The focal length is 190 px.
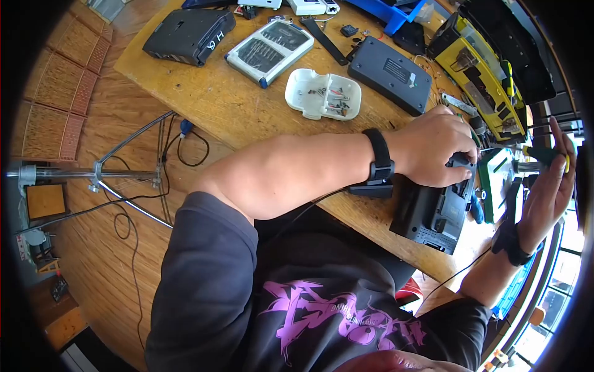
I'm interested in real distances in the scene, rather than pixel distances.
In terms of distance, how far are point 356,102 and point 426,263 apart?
14.17 inches

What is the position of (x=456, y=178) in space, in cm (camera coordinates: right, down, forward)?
(22.0, -1.3, 19.7)

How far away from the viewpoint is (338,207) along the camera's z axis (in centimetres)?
31.3

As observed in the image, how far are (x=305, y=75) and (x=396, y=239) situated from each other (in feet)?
1.11

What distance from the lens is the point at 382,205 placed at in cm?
31.6

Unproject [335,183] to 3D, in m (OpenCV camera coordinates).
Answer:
(0.047, -0.007, 0.244)

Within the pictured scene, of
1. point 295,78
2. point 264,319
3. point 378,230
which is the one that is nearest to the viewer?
point 264,319

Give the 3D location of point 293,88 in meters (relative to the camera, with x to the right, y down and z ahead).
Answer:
(-0.009, -0.168, 0.289)

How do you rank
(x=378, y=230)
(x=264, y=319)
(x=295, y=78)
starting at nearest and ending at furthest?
1. (x=264, y=319)
2. (x=295, y=78)
3. (x=378, y=230)

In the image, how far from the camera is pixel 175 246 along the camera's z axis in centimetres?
17.3

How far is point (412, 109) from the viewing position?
11.40 inches

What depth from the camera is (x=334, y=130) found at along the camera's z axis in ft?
1.00

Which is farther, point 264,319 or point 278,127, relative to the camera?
point 278,127

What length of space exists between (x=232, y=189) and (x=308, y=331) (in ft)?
0.69

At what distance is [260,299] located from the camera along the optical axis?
0.22 meters

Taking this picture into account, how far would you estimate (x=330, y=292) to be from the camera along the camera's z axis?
278 millimetres

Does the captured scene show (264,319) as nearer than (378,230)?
Yes

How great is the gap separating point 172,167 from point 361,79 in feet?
3.77

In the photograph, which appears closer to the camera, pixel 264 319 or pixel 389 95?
pixel 264 319

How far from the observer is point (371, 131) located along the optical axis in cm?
23.6

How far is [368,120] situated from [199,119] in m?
0.30

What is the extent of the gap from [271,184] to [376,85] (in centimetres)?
25.9

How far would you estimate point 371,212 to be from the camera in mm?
316
